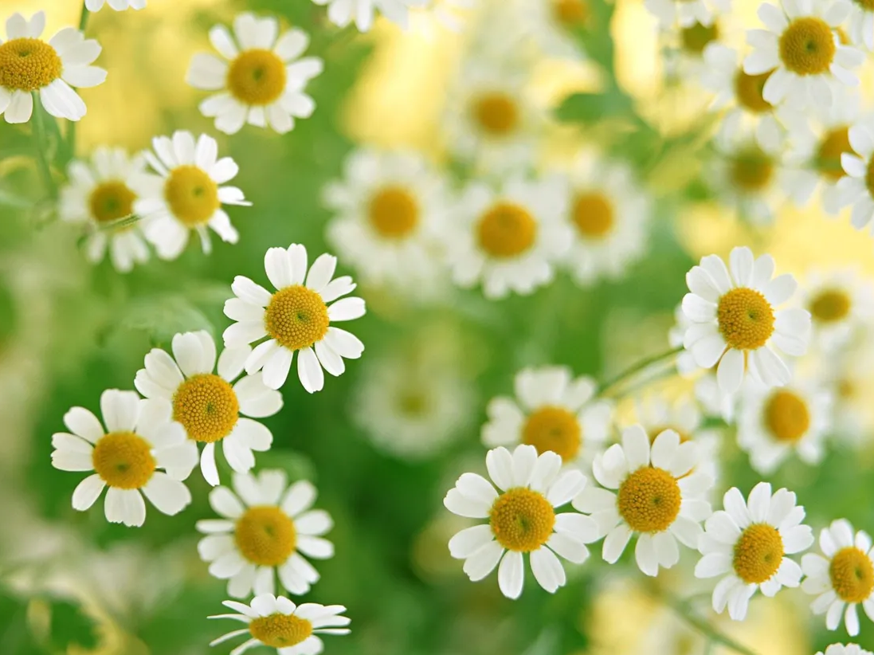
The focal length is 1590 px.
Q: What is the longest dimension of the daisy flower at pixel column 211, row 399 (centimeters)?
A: about 1.8 centimeters
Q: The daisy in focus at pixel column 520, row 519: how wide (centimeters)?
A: about 1.9 centimeters
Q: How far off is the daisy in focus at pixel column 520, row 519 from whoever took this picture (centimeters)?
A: about 20.3 centimeters
